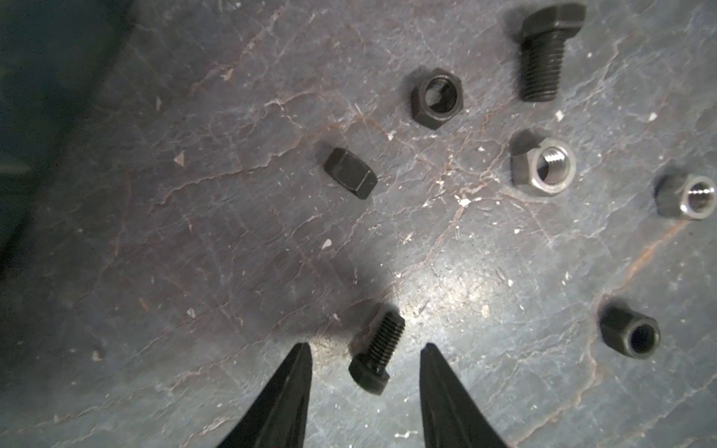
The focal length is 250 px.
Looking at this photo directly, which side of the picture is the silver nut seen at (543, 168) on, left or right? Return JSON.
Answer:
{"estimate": "right"}
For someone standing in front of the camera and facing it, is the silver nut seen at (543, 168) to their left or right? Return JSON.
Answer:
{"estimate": "left"}
